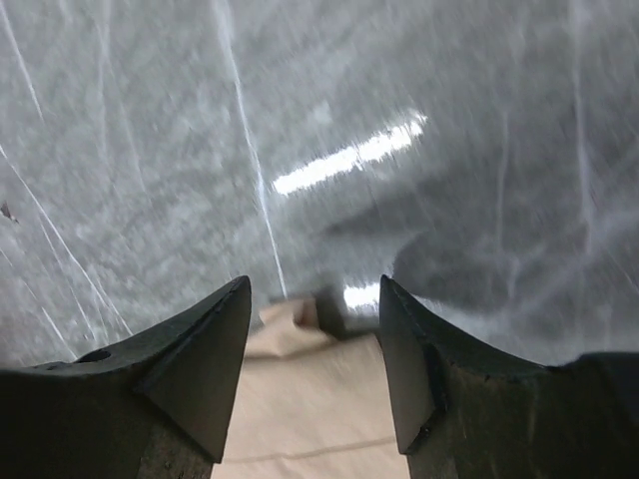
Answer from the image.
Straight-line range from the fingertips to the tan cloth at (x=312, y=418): 8 cm.
